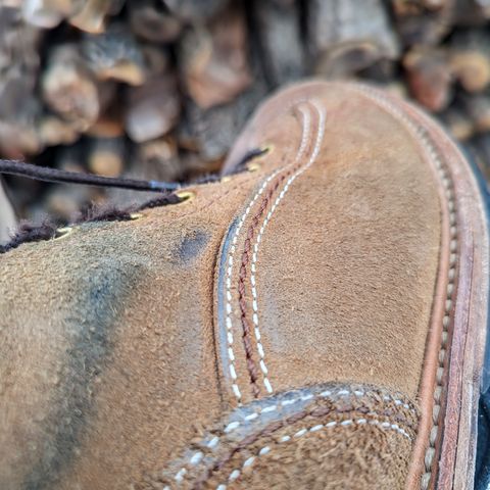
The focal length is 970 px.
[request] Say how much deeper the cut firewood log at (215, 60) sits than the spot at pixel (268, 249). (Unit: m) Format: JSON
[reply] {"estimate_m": 0.432}
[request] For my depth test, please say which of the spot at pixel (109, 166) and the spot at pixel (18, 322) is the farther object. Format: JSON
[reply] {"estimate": "spot at pixel (109, 166)"}
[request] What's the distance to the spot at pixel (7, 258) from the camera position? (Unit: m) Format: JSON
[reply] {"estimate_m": 0.808}
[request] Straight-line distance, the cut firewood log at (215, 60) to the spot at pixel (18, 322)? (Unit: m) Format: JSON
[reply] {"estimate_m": 0.618}
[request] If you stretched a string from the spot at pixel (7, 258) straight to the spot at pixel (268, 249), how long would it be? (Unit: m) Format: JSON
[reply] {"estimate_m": 0.223}
